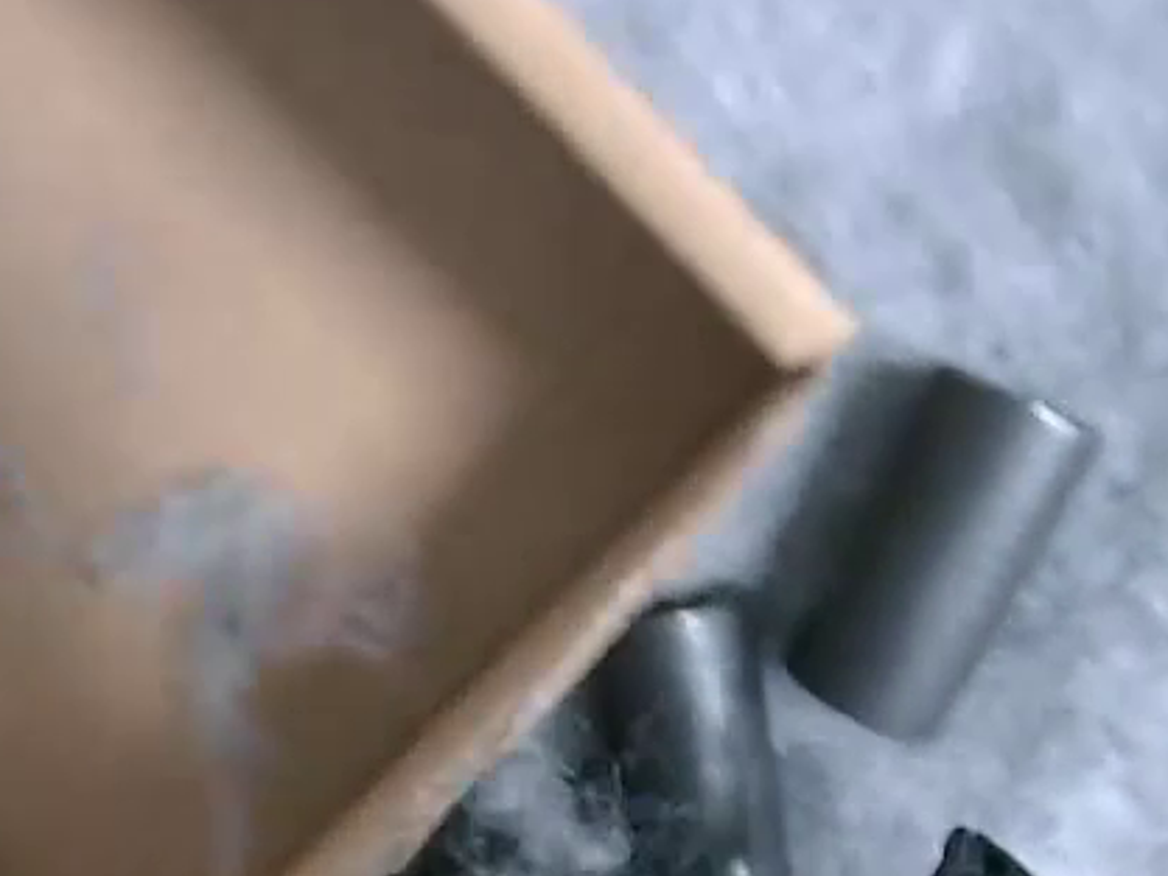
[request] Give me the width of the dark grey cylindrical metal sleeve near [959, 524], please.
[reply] 1.6 centimetres
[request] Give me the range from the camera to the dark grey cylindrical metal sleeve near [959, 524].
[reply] 11.8 centimetres
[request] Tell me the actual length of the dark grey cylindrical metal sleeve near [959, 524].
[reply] 3.4 centimetres
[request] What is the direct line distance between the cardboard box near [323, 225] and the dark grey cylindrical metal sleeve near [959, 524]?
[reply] 7.6 centimetres
